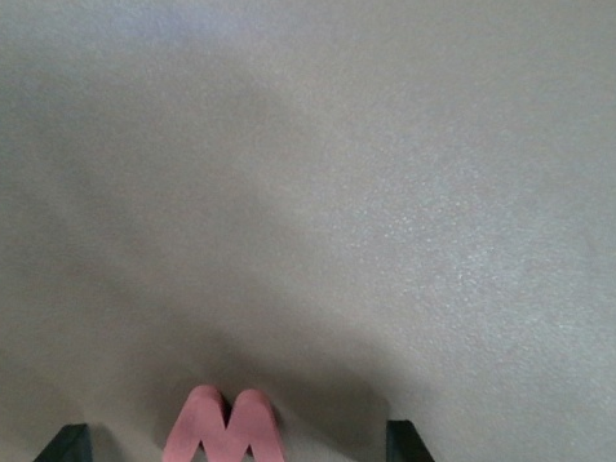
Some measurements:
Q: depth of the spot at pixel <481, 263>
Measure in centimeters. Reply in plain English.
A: The image puts the spot at pixel <481, 263> at a depth of 14.8 cm.
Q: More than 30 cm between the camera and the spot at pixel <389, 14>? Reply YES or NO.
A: NO
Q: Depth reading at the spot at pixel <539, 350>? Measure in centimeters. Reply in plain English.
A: Along the camera's viewing axis, the spot at pixel <539, 350> is 15.2 cm out.
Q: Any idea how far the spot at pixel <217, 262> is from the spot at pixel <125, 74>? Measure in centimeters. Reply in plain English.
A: Taking depth into account, the spot at pixel <217, 262> and the spot at pixel <125, 74> are 5.8 cm apart.
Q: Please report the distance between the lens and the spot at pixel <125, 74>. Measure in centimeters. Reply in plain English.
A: Judging by eye, the spot at pixel <125, 74> is 13.4 cm from the camera.
